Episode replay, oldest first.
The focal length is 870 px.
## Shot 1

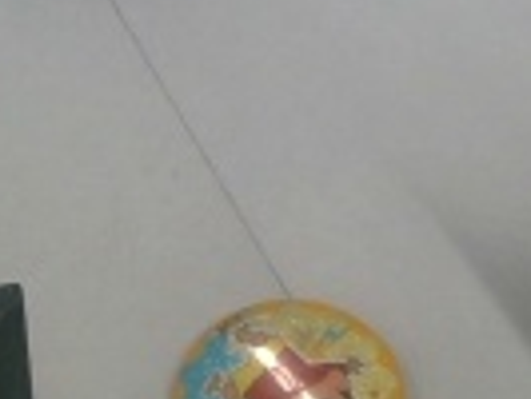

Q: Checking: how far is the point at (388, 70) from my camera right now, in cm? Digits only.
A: 21.5
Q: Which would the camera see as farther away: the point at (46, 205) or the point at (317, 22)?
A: point at (317, 22)
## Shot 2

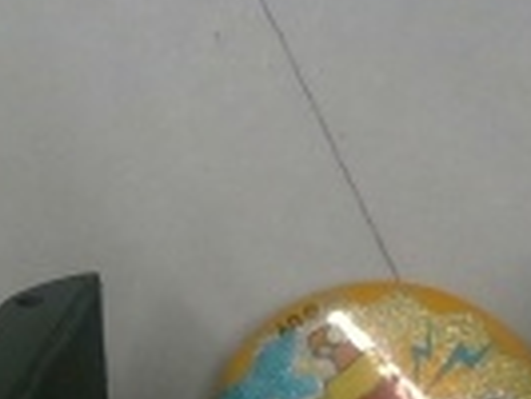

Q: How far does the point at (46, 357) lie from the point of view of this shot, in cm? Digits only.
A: 7.4
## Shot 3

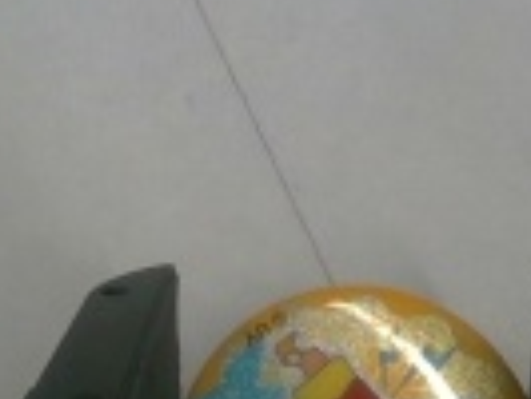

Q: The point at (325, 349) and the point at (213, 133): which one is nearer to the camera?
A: point at (325, 349)
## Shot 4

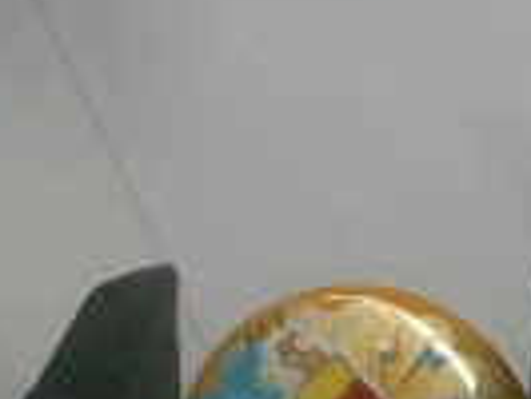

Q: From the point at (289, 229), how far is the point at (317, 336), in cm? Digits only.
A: 13.1
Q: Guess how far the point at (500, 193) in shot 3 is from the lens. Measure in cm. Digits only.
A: 13.4
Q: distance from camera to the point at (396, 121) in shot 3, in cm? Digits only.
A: 13.9
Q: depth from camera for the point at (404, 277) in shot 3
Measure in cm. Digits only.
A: 12.8
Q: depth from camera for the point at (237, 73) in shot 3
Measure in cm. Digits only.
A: 14.2
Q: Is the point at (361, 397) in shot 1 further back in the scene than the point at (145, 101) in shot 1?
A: no
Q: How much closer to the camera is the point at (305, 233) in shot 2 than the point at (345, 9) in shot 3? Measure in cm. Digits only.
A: 3.4
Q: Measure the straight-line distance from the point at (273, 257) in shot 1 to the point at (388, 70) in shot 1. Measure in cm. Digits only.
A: 6.1
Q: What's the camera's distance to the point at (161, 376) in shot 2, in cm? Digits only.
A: 10.7
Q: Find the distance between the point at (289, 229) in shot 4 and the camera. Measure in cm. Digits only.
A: 21.7
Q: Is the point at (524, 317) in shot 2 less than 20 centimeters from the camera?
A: yes
